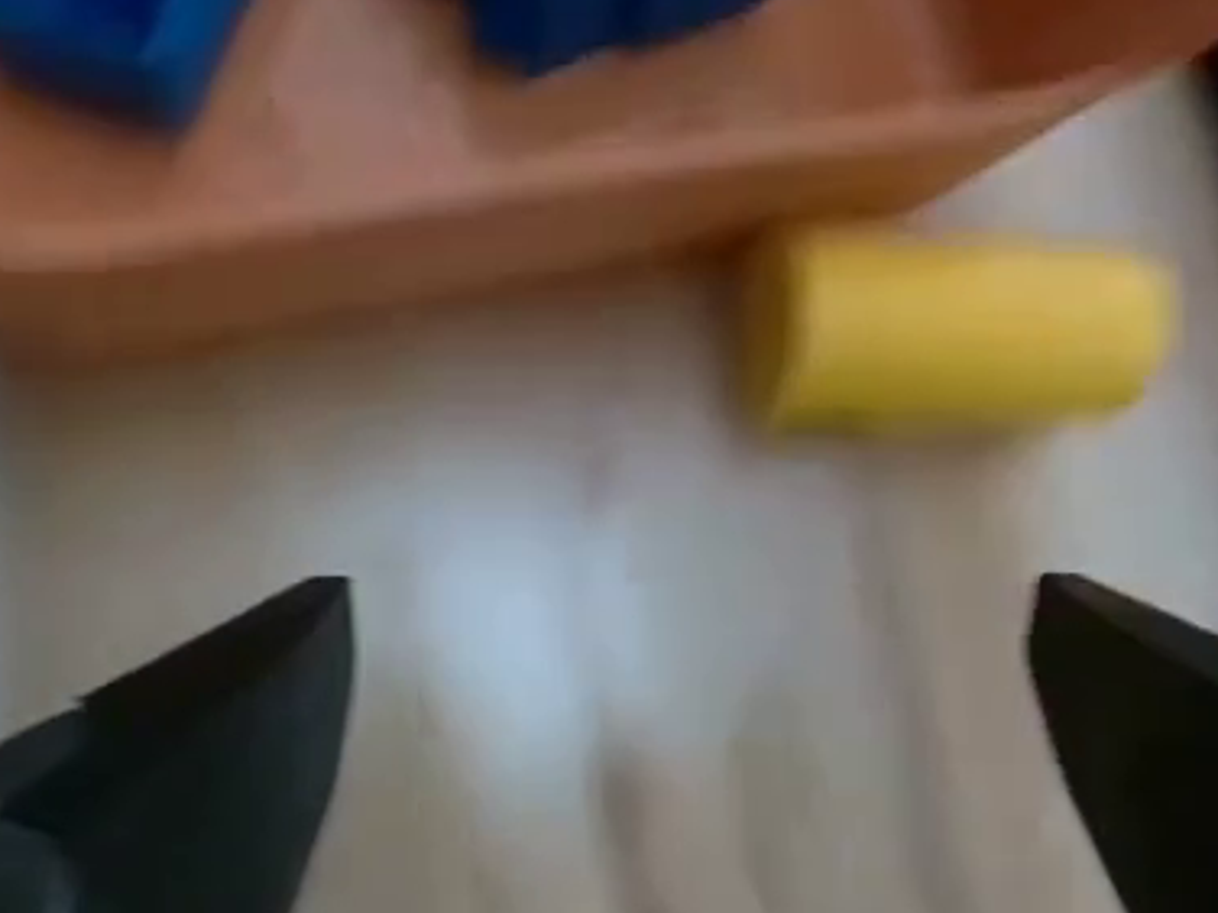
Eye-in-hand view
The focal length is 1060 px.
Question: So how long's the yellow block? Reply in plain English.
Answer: Somewhere around 0.071 m.

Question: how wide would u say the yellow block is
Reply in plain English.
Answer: Approximately 0.030 m.

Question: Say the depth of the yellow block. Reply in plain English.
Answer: Roughly 0.165 m.

